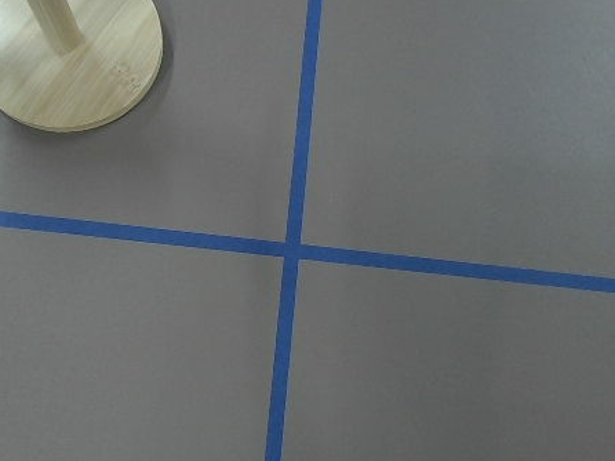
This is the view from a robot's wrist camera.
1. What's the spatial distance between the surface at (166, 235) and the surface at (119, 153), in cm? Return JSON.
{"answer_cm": 6.5}
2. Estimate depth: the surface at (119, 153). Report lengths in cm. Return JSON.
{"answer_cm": 42.8}
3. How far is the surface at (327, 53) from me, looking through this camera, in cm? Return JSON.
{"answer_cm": 46.3}
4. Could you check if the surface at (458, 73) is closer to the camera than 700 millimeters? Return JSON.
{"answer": true}
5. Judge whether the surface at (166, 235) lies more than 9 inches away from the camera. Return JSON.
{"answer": true}
